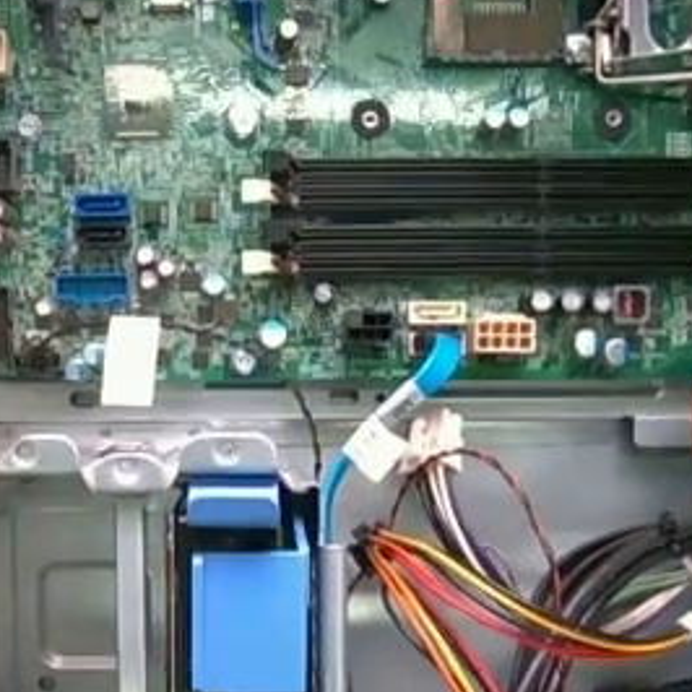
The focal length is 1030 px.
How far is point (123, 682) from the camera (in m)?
0.191
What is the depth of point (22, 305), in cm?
31.9
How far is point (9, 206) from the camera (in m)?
0.311
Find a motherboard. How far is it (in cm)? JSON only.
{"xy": [300, 126], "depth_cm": 31.5}
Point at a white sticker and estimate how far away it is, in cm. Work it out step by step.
Position in the image: (133, 334)
Opposite edges: (127, 404), (135, 316)
Span in the image = sqrt((135 - 127)**2 + (404 - 316)**2) = 88 px
True span ~ 2.4 cm
Depth = focal length * true span / span in the image = 1030 * 2.4 / 88 = 28.1 cm
